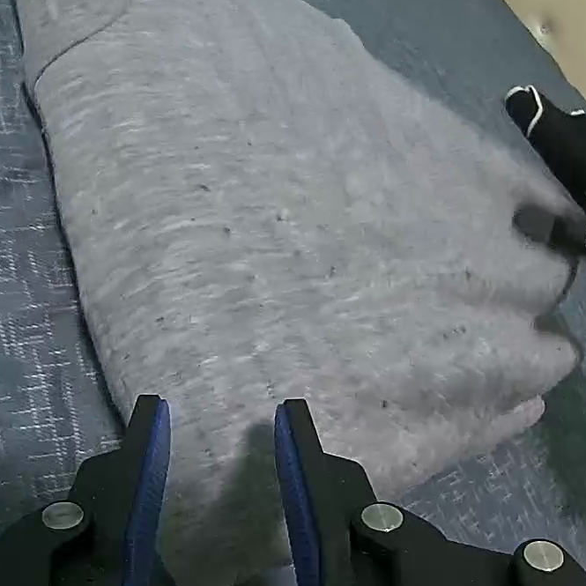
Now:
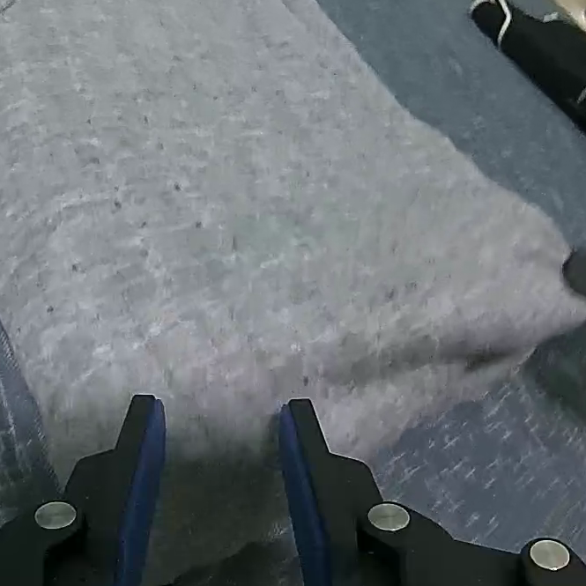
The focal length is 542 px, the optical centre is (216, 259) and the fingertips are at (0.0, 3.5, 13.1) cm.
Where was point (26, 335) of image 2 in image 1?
[130, 341]
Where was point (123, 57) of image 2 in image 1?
[223, 83]
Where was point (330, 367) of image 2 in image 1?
[403, 394]
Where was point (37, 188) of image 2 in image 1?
[148, 206]
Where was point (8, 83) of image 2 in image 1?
[116, 101]
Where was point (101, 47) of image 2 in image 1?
[201, 73]
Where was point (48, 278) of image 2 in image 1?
[159, 292]
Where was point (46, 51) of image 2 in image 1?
[151, 76]
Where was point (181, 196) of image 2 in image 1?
[283, 226]
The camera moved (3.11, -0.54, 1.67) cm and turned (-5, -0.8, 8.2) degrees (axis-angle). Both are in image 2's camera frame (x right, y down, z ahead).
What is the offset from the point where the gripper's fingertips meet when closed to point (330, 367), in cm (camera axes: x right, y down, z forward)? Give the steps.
In image 1: (403, 394)
Lens distortion: too large to triangulate
Depth ≈ 13.7 cm
Right of the camera = (x − centre x) × depth ÷ focal length = (330 − 216) × 13.7 ÷ 542 = 2.9 cm
Down from the camera = (y − centre y) × depth ÷ focal length = (367 − 259) × 13.7 ÷ 542 = 2.7 cm
From the fingertips = (right, down, depth) − fingertips = (2.9, 2.7, 13.7) − (0.0, 3.5, 13.1) = (2.9, -0.8, 0.6) cm
Between the fingers? maybe
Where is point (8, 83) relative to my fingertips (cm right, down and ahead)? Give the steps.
In image 1: (116, 101)
Lens distortion: too large to triangulate
Depth ≈ 17.7 cm
Right of the camera ≈ -7.5 cm
Down from the camera ≈ -6.3 cm
From the fingertips = (right, down, depth) − fingertips = (-7.5, -6.3, 17.7) − (0.0, 3.5, 13.1) = (-7.5, -9.8, 4.6) cm
Between the fingers? no
